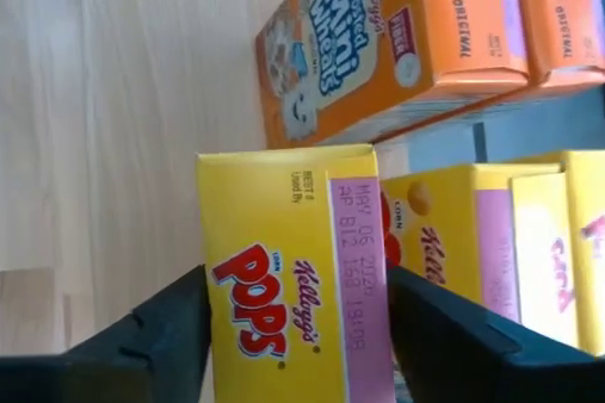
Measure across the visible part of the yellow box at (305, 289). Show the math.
Physical size ≈ 4.0 cm
Edge pixels: (210, 297), (385, 284)
Size in pixels = √((385 - 210)² + (297 - 284)²) = 175 px
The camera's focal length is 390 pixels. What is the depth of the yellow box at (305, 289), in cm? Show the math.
Depth = focal length × physical size / size in pixels = 390 × 4.0 / 175 = 8.9 cm
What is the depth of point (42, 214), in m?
0.30
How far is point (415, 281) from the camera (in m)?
0.09
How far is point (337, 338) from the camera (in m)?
0.09
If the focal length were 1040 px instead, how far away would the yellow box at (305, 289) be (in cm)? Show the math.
Depth = focal length × physical size / size in pixels = 1040 × 4.0 / 175 = 23.8 cm
